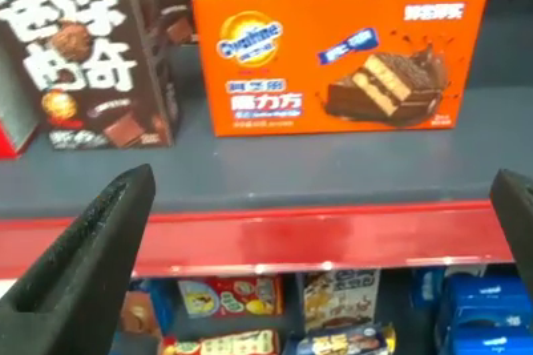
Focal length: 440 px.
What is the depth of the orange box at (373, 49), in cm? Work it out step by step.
Real span ≈ 17.1 cm
Opposite edges: (201, 56), (474, 46)
Span in pixels = √((474 - 201)² + (56 - 46)²) = 273 px
Depth = focal length · real span / span in pixels = 440 · 17.1 / 273 = 27.6 cm
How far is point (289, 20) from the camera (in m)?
0.262
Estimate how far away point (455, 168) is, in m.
0.289
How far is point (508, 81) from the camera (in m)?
0.369
